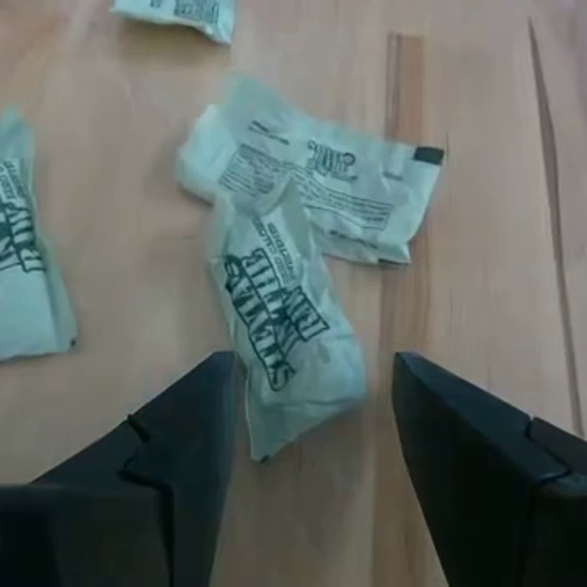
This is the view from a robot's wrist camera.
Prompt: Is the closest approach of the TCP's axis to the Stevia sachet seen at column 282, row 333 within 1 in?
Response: Yep

